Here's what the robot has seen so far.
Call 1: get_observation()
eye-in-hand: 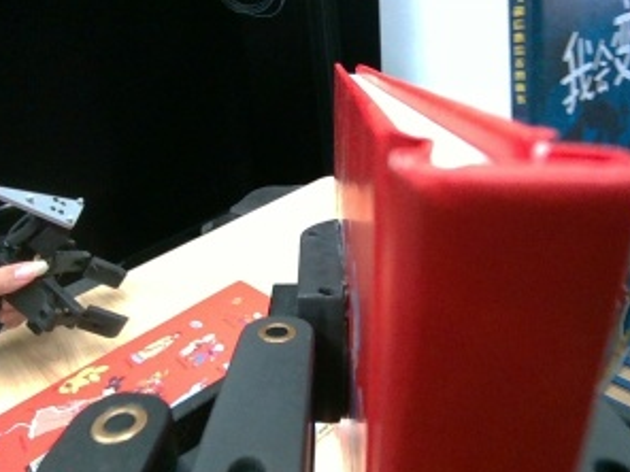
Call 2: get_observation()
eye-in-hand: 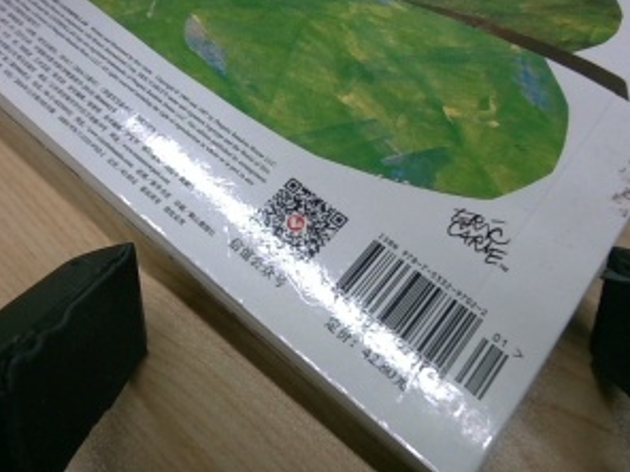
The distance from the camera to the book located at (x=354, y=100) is ten centimetres.
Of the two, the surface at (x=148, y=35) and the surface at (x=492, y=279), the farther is the surface at (x=148, y=35).
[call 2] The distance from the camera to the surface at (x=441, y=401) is eight centimetres.
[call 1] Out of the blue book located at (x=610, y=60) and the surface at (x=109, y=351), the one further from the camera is the surface at (x=109, y=351).
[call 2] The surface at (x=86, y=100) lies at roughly ten centimetres from the camera.
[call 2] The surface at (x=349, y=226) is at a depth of nine centimetres.
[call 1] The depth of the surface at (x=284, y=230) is sixty-one centimetres.
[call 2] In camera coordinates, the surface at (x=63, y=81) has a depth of eleven centimetres.
